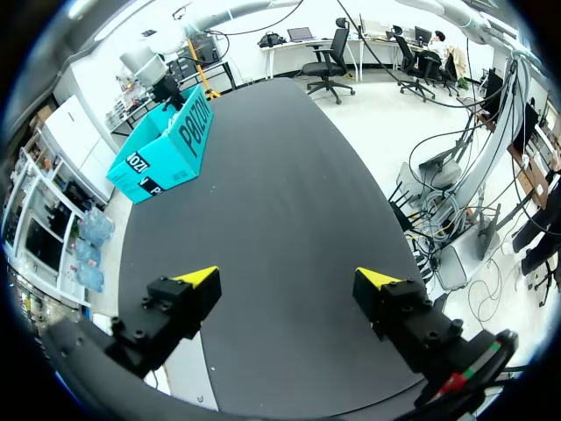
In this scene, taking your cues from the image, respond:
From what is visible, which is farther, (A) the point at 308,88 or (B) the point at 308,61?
(B) the point at 308,61

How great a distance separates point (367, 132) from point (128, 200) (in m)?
2.944

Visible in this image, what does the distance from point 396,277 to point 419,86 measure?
302.0 cm

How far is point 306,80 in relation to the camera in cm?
255.8

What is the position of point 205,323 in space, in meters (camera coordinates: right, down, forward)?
(-0.140, 0.207, 0.258)

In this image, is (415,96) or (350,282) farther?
(415,96)

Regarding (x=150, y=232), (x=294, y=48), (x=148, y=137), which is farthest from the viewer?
(x=294, y=48)

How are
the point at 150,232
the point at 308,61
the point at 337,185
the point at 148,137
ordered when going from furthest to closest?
the point at 308,61 → the point at 148,137 → the point at 150,232 → the point at 337,185

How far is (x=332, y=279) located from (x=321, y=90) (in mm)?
2651

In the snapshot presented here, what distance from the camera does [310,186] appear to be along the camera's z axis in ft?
1.228

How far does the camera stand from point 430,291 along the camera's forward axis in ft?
2.149

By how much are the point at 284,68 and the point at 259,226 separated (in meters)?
3.360

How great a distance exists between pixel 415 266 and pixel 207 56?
3009 mm

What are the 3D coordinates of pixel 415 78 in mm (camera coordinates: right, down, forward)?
(2199, -2139, 1916)

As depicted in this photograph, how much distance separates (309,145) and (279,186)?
0.479ft

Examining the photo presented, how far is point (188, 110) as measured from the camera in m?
0.449

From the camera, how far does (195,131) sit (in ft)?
1.586

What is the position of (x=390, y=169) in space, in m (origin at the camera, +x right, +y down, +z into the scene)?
(0.841, -0.291, 1.274)

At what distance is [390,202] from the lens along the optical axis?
3.286 ft

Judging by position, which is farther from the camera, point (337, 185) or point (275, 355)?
point (337, 185)

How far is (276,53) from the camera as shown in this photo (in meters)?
2.326

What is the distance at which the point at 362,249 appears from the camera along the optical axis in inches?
11.20

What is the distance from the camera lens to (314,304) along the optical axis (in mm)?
253
